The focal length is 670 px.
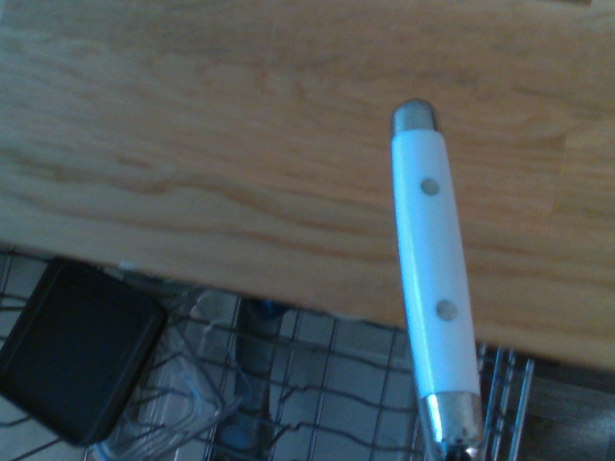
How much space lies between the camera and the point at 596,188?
10.49 inches

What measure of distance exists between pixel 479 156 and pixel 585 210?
0.149ft

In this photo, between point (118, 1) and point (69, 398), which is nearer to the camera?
point (118, 1)

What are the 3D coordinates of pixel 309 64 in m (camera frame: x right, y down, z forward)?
(0.001, -0.071, 0.284)

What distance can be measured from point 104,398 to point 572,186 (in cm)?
31.6

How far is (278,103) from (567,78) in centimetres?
11.7

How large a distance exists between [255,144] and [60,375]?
9.77 inches

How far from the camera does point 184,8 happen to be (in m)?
0.292

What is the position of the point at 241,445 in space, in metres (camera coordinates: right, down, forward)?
(-0.051, 0.168, 0.530)

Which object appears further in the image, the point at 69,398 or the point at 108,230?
the point at 69,398

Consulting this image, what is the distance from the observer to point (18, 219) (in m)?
0.291

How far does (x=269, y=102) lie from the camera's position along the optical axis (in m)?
0.284

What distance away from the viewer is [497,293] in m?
0.266

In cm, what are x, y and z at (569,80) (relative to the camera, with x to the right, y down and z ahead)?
(10.5, -6.0, 27.1)

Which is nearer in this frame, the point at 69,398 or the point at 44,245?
the point at 44,245

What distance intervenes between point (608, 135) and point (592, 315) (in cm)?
7.1

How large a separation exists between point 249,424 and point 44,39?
0.342 metres

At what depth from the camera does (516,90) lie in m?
0.273

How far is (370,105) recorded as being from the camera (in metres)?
0.279

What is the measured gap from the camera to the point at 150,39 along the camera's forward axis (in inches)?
11.51

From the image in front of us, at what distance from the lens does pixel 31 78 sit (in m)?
0.297
